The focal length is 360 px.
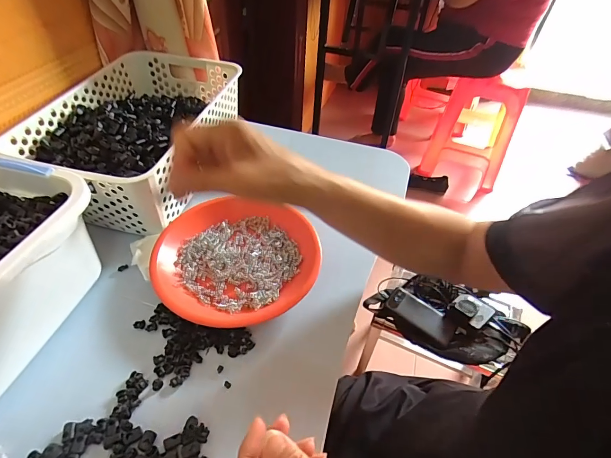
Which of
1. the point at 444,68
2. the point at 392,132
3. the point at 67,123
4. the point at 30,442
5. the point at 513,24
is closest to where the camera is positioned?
the point at 30,442

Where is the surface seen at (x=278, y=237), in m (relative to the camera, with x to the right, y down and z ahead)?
(-0.036, 0.011, 0.463)

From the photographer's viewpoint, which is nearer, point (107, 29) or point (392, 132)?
point (107, 29)

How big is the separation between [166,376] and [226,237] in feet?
0.599

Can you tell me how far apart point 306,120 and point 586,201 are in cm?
176.1

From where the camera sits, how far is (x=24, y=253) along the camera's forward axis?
0.299 m

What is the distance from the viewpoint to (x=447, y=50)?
4.240 feet

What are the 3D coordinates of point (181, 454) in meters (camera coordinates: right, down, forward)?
(-0.104, 0.188, 0.293)

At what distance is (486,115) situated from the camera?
1.654 meters

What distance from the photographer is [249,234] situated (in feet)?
1.534

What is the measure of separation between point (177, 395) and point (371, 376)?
0.304 m

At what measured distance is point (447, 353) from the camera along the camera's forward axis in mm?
743

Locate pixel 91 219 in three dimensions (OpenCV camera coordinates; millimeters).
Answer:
(-277, -12, 453)

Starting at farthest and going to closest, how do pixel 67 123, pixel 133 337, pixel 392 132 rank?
pixel 392 132
pixel 67 123
pixel 133 337

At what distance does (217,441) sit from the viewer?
0.305 meters

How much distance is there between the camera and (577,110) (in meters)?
1.876

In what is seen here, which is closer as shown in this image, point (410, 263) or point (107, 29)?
point (410, 263)

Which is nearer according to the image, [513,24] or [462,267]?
[462,267]

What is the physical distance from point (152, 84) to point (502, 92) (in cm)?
123.8

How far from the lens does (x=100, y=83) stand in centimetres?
53.0

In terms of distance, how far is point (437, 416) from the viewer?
0.403 meters

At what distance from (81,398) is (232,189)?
0.798 ft

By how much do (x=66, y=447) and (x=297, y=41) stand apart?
1.589 metres
